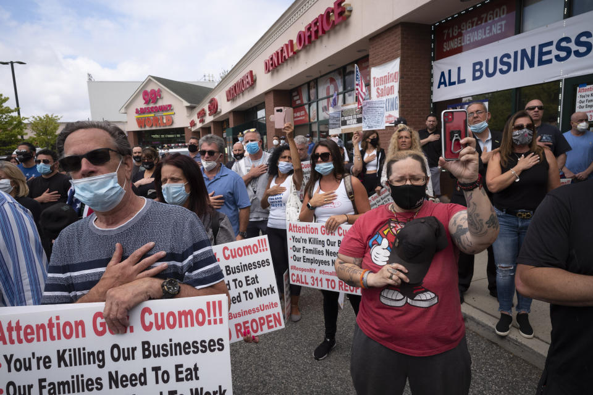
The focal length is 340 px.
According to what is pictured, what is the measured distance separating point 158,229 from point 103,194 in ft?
0.97

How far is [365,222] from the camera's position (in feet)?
7.02

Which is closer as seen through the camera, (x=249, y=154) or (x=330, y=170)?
(x=330, y=170)

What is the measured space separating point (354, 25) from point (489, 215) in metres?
9.34

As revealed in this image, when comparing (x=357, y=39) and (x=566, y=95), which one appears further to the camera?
(x=357, y=39)

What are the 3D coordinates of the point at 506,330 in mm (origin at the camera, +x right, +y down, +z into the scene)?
(2097, 1327, 3346)

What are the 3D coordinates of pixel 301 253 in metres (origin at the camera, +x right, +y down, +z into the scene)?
(0.05, 0.61, 3.65)

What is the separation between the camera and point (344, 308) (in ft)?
14.6

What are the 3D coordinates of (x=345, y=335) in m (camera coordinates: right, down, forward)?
(0.55, 1.53, 3.73)

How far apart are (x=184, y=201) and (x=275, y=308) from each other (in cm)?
126

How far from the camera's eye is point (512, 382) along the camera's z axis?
9.30 ft

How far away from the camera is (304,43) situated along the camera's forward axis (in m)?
12.1

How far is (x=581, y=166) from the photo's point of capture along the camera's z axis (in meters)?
5.79

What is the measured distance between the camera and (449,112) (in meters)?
1.78

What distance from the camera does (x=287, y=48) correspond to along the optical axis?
13.5 m

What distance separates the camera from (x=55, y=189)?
5453 mm

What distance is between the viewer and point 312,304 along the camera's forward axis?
4668 mm

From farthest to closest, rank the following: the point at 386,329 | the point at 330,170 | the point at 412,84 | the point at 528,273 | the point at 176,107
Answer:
the point at 176,107 > the point at 412,84 > the point at 330,170 > the point at 386,329 > the point at 528,273

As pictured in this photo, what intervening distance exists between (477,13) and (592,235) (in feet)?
25.5

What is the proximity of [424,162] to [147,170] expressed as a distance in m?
4.78

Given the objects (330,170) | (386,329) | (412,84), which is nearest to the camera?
(386,329)

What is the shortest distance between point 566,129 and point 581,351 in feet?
20.0

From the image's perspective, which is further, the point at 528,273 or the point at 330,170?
the point at 330,170
